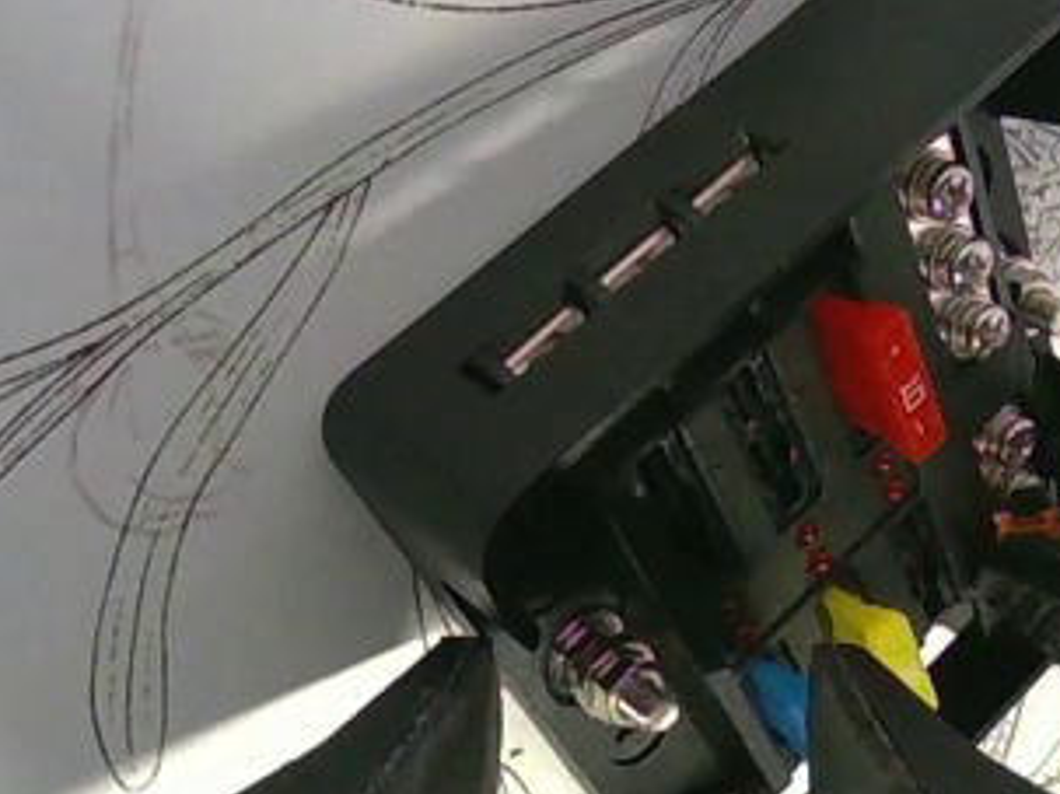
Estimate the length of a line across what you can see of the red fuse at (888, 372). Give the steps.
True size ≈ 1.0 cm
Edge pixels: (833, 390), (923, 362)
Size in pixels = √((923 − 833)² + (390 − 362)²) = 94 px
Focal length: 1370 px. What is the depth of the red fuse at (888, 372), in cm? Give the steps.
Distance = focal length × true size ÷ size in pixels = 1370 × 1.0 ÷ 94 = 14.6 cm
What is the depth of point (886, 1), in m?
0.148
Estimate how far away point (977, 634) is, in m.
0.186
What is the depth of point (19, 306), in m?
0.116
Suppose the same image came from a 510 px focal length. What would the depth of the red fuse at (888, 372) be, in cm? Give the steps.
Distance = focal length × true size ÷ size in pixels = 510 × 1.0 ÷ 94 = 5.4 cm
